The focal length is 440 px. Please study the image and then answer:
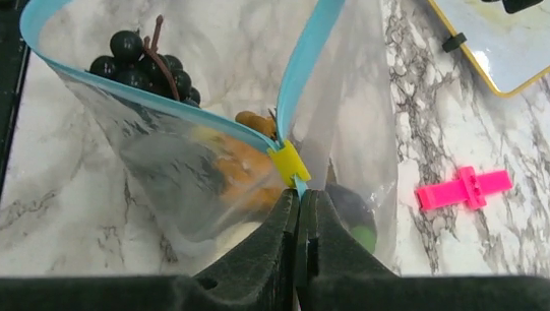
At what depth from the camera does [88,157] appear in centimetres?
34.8

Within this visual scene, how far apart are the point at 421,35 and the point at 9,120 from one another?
0.466 metres

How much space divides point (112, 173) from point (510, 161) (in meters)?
0.481

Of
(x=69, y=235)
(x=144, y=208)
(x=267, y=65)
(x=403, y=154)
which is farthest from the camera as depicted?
(x=403, y=154)

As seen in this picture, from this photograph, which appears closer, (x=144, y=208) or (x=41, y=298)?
(x=41, y=298)

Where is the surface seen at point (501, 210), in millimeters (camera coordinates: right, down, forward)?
(278, 68, 513)

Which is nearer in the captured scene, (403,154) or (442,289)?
(442,289)

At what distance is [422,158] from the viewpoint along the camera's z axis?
488mm

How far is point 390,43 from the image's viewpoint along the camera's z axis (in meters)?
0.532

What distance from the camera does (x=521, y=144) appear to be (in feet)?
1.890

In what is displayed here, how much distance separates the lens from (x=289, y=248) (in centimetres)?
9.5

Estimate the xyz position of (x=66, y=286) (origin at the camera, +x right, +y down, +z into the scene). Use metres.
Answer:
(-0.016, 0.010, 0.036)

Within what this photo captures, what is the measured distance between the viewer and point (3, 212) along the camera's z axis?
31.5 centimetres

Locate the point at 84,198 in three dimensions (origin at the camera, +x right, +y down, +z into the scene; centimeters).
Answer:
(-13.6, 3.1, 33.7)

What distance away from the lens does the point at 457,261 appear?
0.458 m

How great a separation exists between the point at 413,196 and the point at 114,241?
0.294 meters

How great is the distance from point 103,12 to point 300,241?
1.184ft

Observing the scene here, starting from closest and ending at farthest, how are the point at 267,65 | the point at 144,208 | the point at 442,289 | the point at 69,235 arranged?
1. the point at 442,289
2. the point at 69,235
3. the point at 144,208
4. the point at 267,65

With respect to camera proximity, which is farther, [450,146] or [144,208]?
[450,146]

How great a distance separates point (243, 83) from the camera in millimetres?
425

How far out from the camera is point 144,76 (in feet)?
0.796

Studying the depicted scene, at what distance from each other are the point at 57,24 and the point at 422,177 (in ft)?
1.241

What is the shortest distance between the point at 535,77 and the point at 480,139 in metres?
0.108
